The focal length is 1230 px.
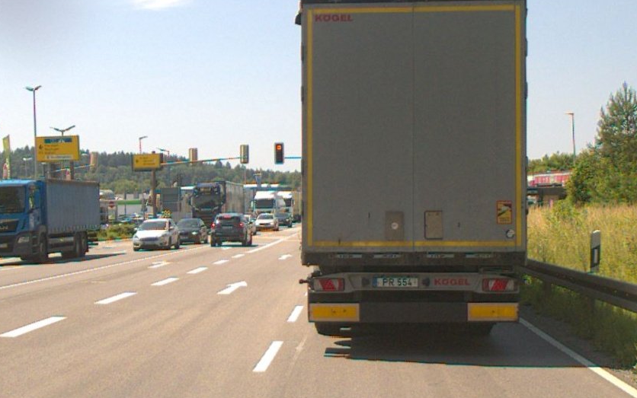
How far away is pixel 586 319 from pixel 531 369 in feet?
15.0

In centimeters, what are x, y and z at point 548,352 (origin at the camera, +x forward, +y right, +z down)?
(1442, 265, 170)

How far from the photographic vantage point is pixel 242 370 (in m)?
12.6

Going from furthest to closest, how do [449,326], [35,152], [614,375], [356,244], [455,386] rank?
[35,152], [449,326], [356,244], [614,375], [455,386]

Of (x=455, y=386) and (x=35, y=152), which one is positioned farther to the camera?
(x=35, y=152)

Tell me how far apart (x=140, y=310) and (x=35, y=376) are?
27.9 feet

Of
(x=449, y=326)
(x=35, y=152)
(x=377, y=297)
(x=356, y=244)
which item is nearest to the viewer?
(x=356, y=244)

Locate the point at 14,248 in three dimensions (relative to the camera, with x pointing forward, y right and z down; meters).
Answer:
(45.38, -11.37, 1.76)

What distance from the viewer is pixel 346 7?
13758 mm

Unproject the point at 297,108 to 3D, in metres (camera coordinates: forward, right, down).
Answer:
(13.57, -0.23, -0.95)

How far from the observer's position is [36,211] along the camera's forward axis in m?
45.7

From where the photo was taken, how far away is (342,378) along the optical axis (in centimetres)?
1192

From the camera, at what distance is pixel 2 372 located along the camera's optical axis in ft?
40.3

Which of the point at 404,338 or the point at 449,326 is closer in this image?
the point at 404,338

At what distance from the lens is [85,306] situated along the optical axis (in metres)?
21.3

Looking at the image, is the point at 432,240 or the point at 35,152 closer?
the point at 432,240

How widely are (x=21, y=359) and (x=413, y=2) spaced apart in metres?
5.77

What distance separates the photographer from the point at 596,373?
12.6 metres

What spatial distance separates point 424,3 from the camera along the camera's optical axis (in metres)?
13.7

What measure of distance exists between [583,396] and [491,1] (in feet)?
15.3

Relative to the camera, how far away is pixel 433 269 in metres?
17.2

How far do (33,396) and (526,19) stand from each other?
21.8 feet

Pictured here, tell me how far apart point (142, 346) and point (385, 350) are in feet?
9.78
